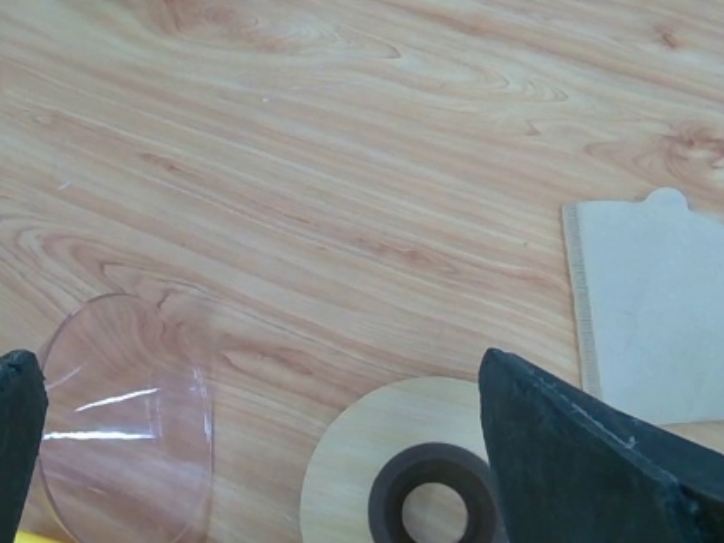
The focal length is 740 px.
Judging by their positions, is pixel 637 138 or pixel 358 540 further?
pixel 637 138

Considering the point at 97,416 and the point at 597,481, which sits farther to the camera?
the point at 97,416

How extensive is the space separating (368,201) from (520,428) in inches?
11.02

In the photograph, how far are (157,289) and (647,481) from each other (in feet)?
1.08

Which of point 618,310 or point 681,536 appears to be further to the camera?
point 618,310

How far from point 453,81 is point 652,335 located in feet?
0.56

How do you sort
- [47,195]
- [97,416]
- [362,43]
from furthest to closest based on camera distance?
[362,43]
[47,195]
[97,416]

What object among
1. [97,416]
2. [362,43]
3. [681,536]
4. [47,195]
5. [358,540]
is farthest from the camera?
[362,43]

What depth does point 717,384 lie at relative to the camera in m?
0.36

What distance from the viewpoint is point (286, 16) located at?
44.1cm

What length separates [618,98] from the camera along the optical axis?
42.0 centimetres

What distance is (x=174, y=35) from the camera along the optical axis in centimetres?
43.8

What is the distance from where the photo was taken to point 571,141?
41.1 centimetres

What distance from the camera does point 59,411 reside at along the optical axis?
1.182 feet

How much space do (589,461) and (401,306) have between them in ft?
0.91

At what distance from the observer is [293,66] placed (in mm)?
429

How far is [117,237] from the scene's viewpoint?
1.295 feet

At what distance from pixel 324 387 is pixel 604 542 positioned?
274 millimetres

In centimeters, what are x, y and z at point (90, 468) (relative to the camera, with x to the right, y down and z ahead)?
(-13.6, 9.8, 35.3)

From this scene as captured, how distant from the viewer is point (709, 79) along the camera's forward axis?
0.42 metres

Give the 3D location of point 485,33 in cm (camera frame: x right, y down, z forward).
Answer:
(6.8, -13.6, 43.5)

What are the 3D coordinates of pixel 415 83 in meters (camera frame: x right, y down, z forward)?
(0.028, -0.106, 0.425)

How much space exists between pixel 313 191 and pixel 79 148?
141 mm
